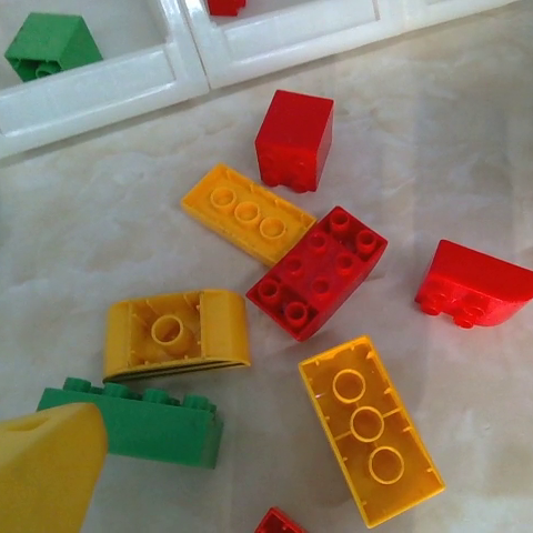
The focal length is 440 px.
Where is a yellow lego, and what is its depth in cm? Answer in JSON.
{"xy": [390, 474], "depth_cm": 16.0}
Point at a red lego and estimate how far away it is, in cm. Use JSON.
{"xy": [309, 283], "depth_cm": 19.4}
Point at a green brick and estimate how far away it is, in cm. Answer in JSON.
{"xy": [149, 424], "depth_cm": 15.7}
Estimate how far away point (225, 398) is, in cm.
19.2
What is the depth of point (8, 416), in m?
0.19
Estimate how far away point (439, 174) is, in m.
0.25
